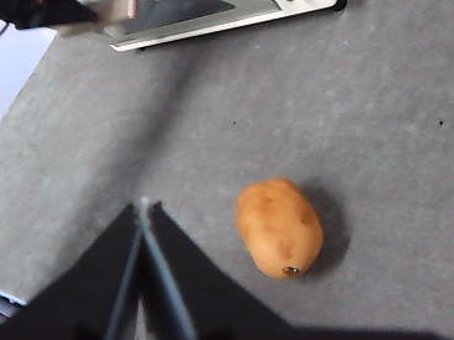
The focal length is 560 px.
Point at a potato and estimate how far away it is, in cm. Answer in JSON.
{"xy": [279, 226], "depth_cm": 43.0}
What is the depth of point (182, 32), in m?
0.725
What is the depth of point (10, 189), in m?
0.846
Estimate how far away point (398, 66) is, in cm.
51.6
